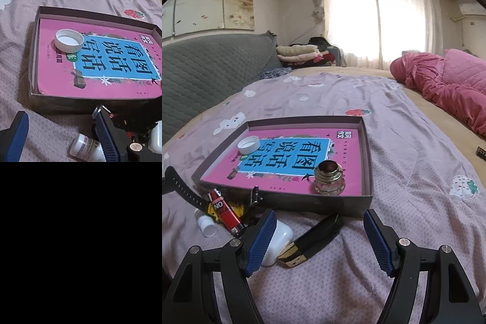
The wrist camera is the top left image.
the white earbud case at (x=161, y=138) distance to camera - 0.212m.
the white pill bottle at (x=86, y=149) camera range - 0.172m.
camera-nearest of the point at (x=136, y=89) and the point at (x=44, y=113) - The point at (x=44, y=113).
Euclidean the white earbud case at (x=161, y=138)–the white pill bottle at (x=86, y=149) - 0.117m.
